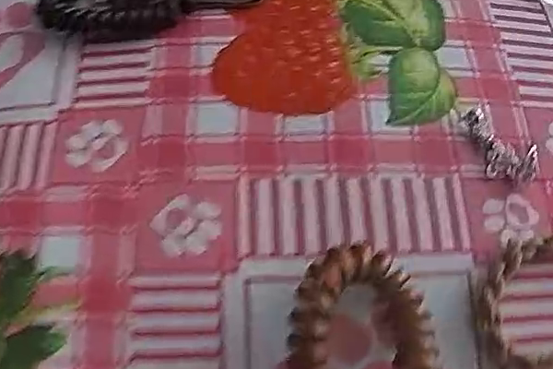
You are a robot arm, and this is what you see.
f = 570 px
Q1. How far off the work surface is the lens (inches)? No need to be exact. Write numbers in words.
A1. six inches

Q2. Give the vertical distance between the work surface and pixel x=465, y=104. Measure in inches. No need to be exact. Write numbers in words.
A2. zero inches

